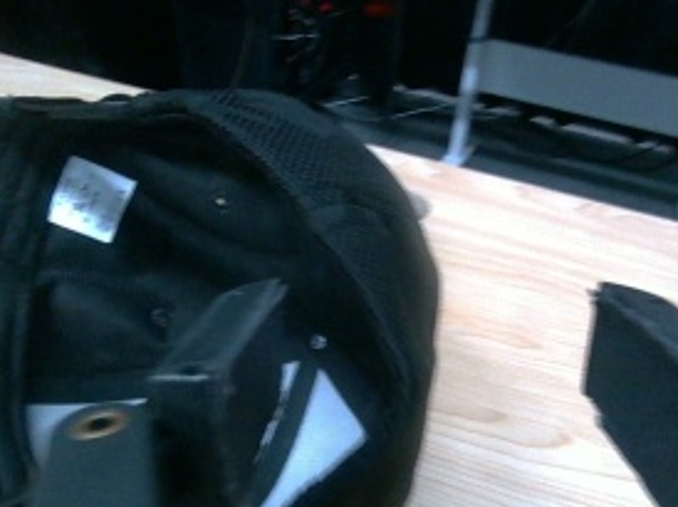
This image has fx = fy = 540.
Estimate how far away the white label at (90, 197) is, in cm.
22.9
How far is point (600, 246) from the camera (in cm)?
39.6
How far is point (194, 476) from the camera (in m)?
0.073
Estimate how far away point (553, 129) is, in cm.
204.3
